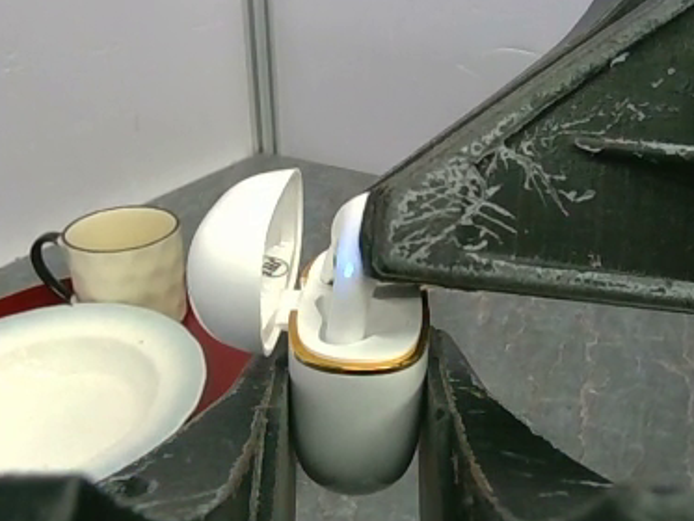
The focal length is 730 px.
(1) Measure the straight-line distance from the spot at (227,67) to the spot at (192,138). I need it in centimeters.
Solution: 10.9
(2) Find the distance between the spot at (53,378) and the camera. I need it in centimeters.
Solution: 51.3
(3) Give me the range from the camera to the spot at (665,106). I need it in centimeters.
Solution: 11.4
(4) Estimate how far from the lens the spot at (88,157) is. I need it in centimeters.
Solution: 82.0
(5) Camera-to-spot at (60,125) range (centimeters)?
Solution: 78.0
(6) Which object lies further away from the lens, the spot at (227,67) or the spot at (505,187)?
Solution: spot at (227,67)
